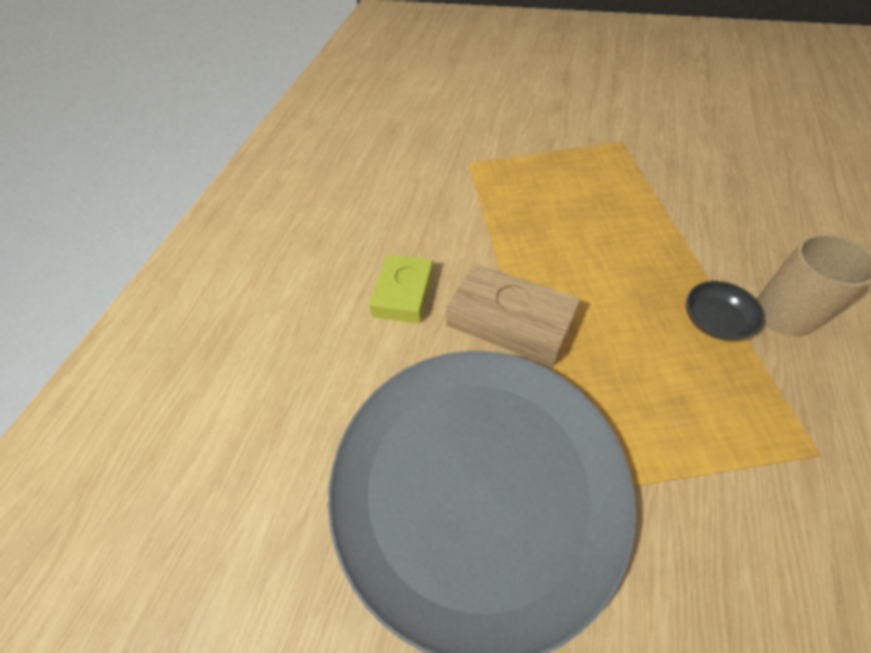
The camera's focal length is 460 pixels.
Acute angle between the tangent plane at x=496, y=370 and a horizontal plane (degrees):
28
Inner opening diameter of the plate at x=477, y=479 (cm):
22.1
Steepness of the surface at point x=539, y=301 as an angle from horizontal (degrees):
0
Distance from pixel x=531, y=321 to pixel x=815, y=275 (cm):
22.4
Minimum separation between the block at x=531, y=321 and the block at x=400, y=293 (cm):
2.6
